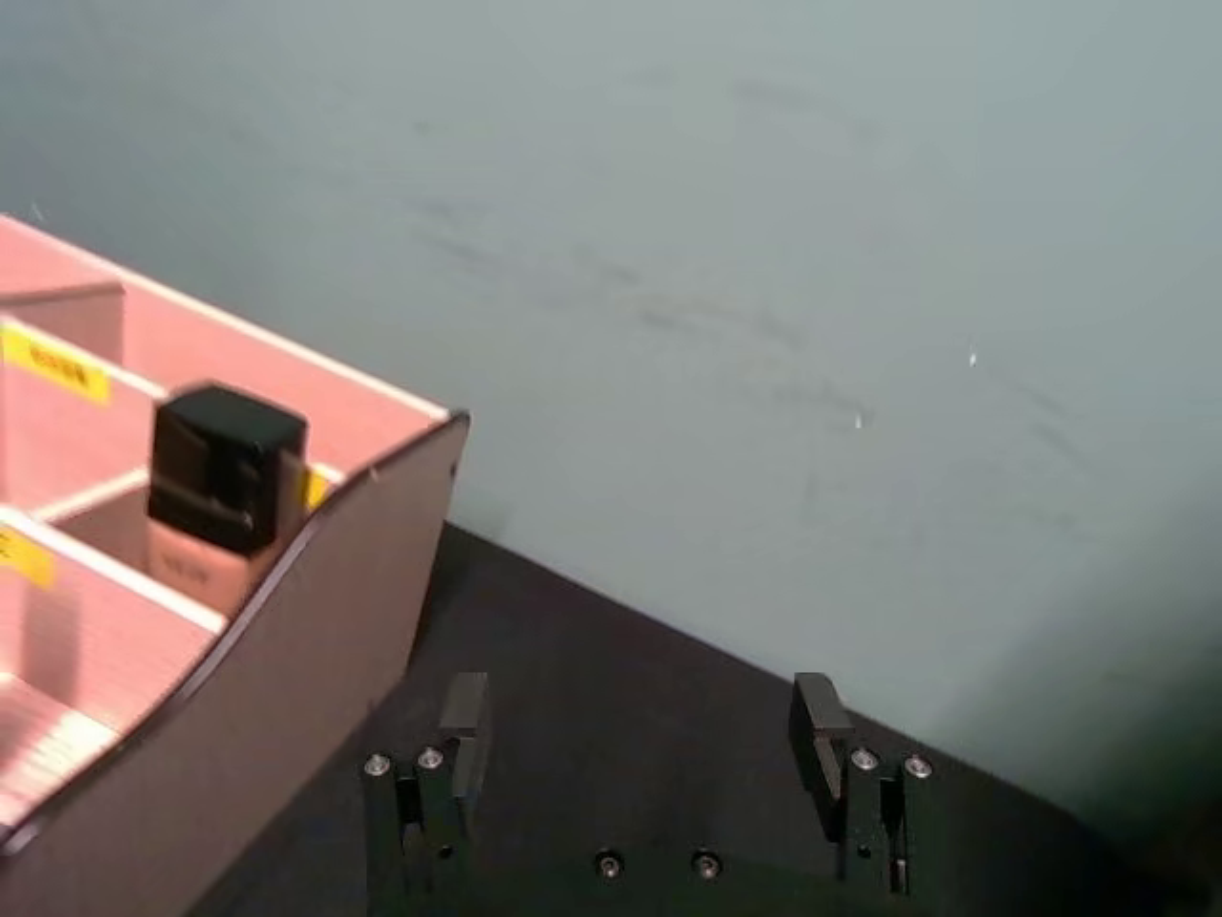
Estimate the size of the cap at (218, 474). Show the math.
Actual size ≈ 4.5 cm
Opposite edges: (195, 535), (249, 396)
Size in pixels = √((249 − 195)² + (535 − 396)²) = 149 px
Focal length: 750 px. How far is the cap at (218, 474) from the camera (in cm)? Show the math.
Distance from the camera = focal length × actual size ÷ size in pixels = 750 × 4.5 ÷ 149 = 22.7 cm
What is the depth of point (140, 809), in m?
0.185
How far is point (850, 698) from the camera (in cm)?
44.9
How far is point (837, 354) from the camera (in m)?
0.385
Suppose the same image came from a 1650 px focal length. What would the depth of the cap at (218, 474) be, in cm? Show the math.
Distance from the camera = focal length × actual size ÷ size in pixels = 1650 × 4.5 ÷ 149 = 49.8 cm
